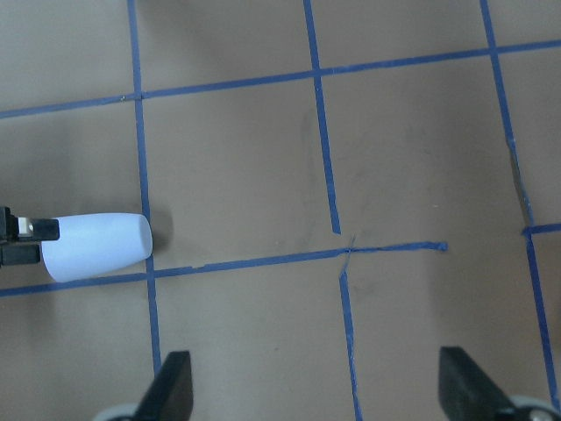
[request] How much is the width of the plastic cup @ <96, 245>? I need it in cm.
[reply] 7.0
